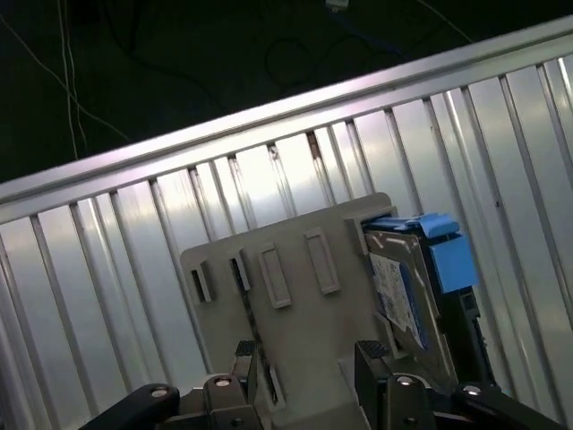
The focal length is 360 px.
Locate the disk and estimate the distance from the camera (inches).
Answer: (404, 287), 9.2 inches
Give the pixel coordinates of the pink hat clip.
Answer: I can't tell, because I don't see any pink hat clip.
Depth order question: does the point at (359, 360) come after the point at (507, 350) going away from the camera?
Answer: no
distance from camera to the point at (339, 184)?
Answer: Approximately 13.6 inches.
